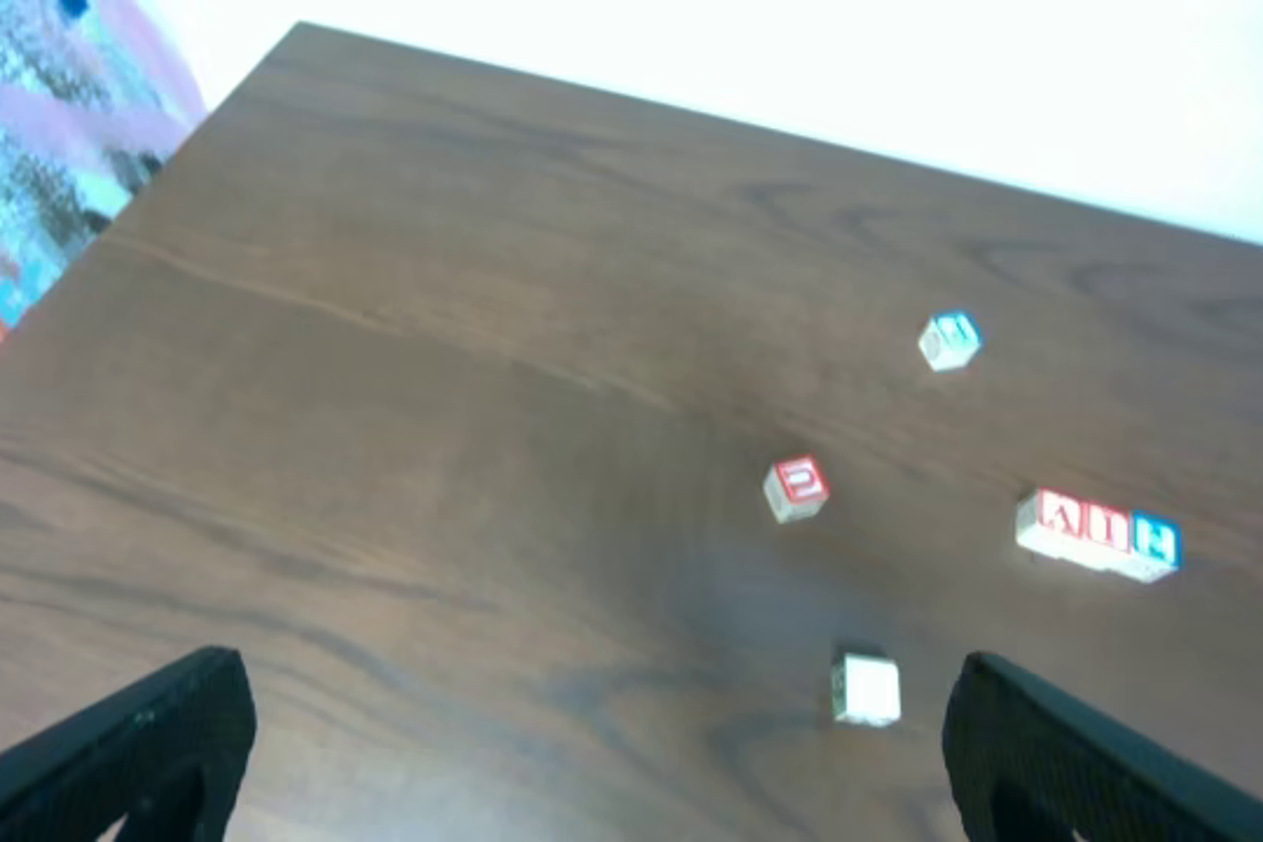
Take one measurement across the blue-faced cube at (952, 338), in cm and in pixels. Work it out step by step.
Physical size ≈ 4.0 cm
Edge pixels: (925, 352), (975, 327)
Size in pixels = √((975 − 925)² + (352 − 327)²) = 56 px
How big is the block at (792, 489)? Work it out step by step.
Physical size ≈ 4.1 cm
Edge pixels: (768, 502), (822, 474)
Size in pixels = √((822 − 768)² + (502 − 474)²) = 61 px
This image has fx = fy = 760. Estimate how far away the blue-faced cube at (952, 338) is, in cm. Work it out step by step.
Depth = focal length × physical size ÷ size in pixels = 760 × 4.0 ÷ 56 = 54.3 cm
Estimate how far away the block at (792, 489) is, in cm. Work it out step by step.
Depth = focal length × physical size ÷ size in pixels = 760 × 4.1 ÷ 61 = 51.1 cm
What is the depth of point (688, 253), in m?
0.65
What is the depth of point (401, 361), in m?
0.58
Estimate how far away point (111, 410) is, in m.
0.55
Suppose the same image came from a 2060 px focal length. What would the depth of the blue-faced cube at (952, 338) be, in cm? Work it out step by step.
Depth = focal length × physical size ÷ size in pixels = 2060 × 4.0 ÷ 56 = 147.1 cm
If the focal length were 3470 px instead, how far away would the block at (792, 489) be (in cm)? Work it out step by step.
Depth = focal length × physical size ÷ size in pixels = 3470 × 4.1 ÷ 61 = 233.2 cm
